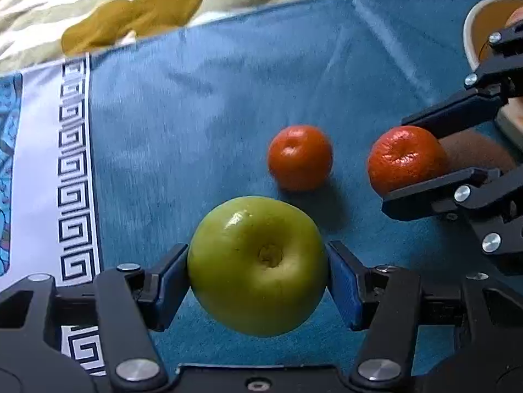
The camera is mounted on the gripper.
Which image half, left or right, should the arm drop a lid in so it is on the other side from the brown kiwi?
Left
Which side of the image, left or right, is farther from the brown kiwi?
Left
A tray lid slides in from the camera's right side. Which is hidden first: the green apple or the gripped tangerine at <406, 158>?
The gripped tangerine
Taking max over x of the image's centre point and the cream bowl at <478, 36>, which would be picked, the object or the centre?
The object
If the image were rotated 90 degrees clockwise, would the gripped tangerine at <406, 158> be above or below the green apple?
Below
